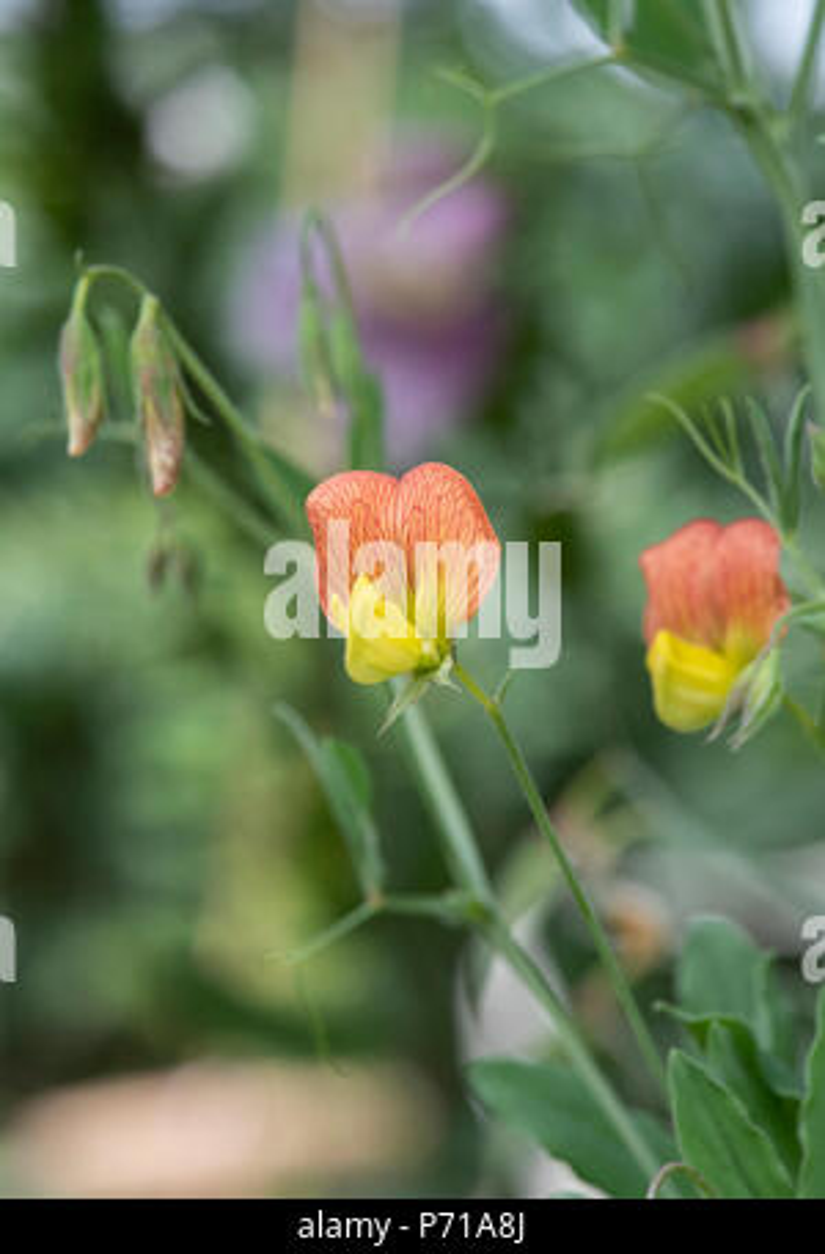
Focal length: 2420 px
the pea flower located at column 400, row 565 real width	0.02 metres
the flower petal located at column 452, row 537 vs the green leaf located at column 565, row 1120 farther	The green leaf
